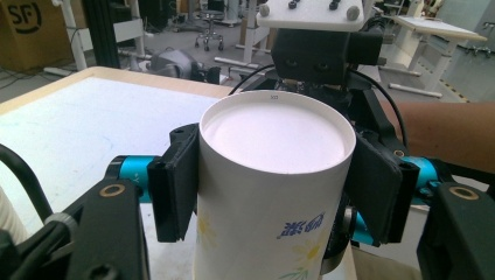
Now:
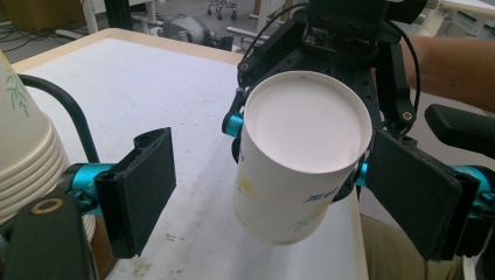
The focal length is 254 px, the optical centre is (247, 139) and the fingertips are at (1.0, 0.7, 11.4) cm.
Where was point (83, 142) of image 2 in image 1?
[35, 205]
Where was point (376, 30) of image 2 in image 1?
[345, 77]
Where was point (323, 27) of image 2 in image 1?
[292, 76]
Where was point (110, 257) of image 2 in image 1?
out of view
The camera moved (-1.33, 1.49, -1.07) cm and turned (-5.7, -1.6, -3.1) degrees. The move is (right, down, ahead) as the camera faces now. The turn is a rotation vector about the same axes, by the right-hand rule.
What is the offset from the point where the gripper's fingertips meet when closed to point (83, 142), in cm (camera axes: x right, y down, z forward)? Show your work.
Same point in image 1: (35, 205)
Lens distortion: small
With the camera's turn undone = (35, 205) rotated by (5.7, 1.6, 3.1) degrees = (48, 167)
Parallax in x = 48 - 83 = -35 px
Pixels from centre = 48 - 247 = -199 px
Depth = (focal length * move right - pixels from centre * move ahead) / parallax = (254 * (-1.33) - (-199) * (-1.07)) / (-35) = (-337.82 - 212.93) / (-35) = -550.75 / (-35) = 15.7 cm
Right of the camera = (x - centre x) * depth / focal length = (83 - 247) * 15.7 / 254 = -10.1 cm
Down from the camera = (y - centre y) * depth / focal length = (142 - 139) * 15.7 / 254 = 0.2 cm
Offset = (right, down, depth) - fingertips = (-10.1, 0.2, 15.7) - (1.0, 0.7, 11.4) = (-11.1, -0.5, 4.3) cm
Between the fingers? no
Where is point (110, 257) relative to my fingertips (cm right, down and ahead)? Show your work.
Same point in image 1: out of view, so can't triangulate
Estimated depth ≈ 19.1 cm
Right of the camera = (x - centre x) * depth / focal length = (110 - 247) * 19.1 / 254 = -10.3 cm
Down from the camera = (y - centre y) * depth / focal length = (257 - 139) * 19.1 / 254 = 8.9 cm
Offset = (right, down, depth) - fingertips = (-10.3, 8.9, 19.1) - (1.0, 0.7, 11.4) = (-11.3, 8.2, 7.7) cm
Between the fingers? no
